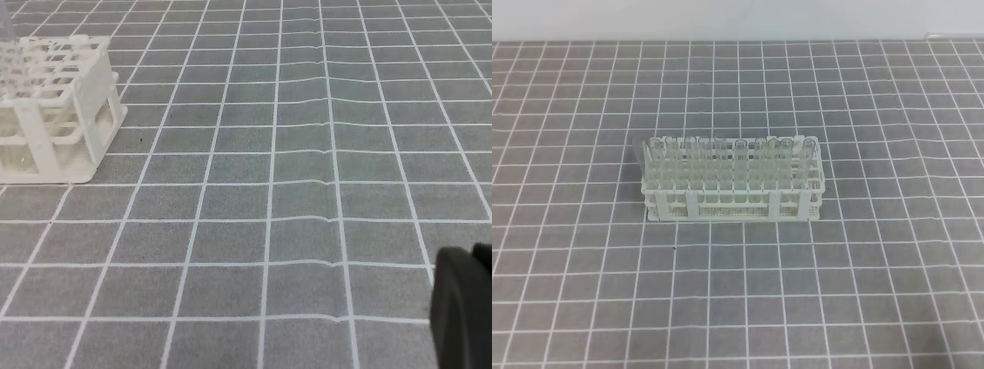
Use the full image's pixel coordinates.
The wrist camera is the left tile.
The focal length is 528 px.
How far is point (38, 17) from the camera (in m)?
0.657
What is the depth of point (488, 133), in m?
0.416
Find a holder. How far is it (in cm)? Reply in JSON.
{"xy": [60, 117], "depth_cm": 36.2}
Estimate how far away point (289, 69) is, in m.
0.521
